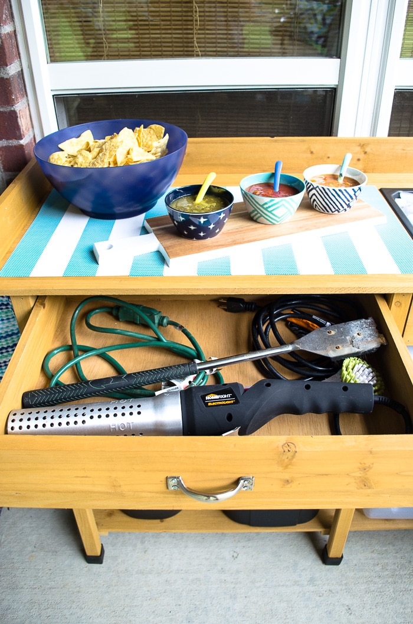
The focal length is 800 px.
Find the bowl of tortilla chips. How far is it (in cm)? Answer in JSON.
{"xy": [112, 164], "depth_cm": 132.7}
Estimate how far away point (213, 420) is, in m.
1.183
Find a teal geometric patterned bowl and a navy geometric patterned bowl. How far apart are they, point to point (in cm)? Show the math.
Teal geometric patterned bowl: at (271, 204), depth ≈ 131.2 cm
Navy geometric patterned bowl: at (199, 219), depth ≈ 126.7 cm
Difference in the image plane ≈ 12.1 cm
Depth difference = 131.2 - 126.7 = 4.5 cm
Total distance = √(difference in the image plane² + depth difference²) = √(12.1² + 4.5²) = 12.9 cm
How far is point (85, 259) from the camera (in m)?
1.297
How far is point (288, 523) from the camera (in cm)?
139.2
